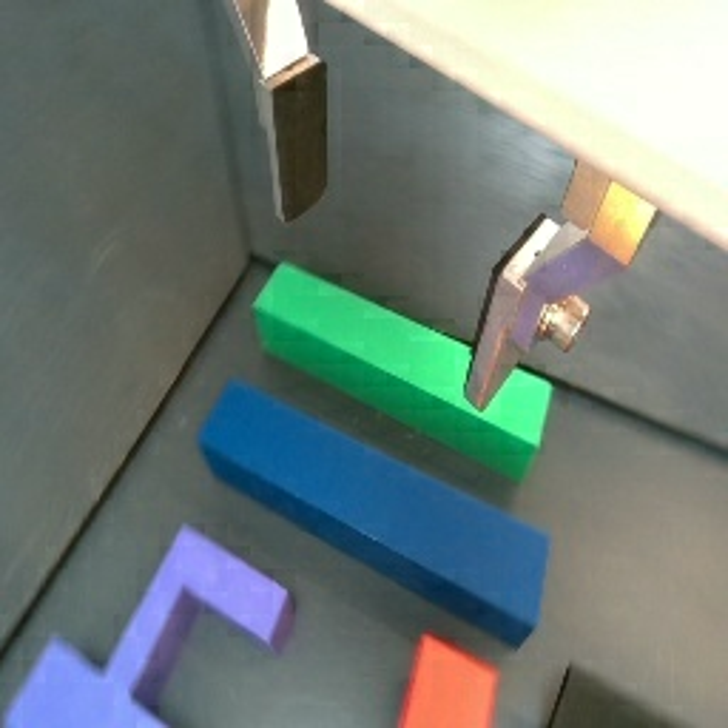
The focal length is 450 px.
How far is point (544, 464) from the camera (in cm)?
29.0
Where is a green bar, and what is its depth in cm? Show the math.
Location: (379, 356)
Endpoints: (254, 305), (542, 435)
Size in pixels = √((542 − 254)² + (435 − 305)²) = 316 px
Physical size ≈ 19.8 cm
Distance = focal length × physical size ÷ size in pixels = 450 × 19.8 ÷ 316 = 28.2 cm
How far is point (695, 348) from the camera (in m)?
0.280
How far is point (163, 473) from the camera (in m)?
0.296
